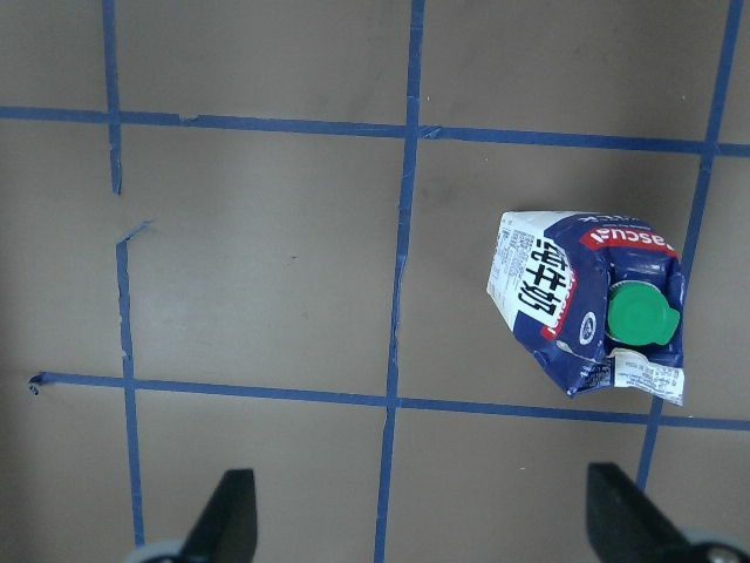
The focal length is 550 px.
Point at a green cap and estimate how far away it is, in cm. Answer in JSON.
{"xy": [641, 319], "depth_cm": 26.9}
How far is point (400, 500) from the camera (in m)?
0.518
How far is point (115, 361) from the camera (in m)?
0.497
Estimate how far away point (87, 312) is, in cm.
48.6
